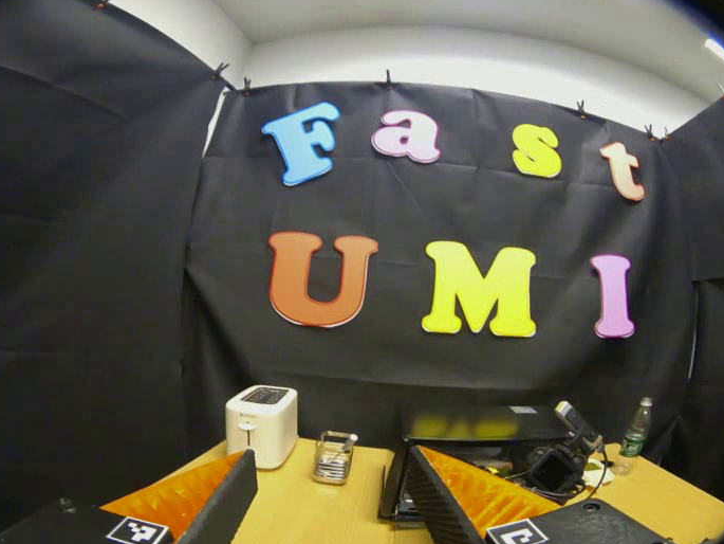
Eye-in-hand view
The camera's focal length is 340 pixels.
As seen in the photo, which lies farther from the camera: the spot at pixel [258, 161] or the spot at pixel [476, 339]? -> The spot at pixel [258, 161].
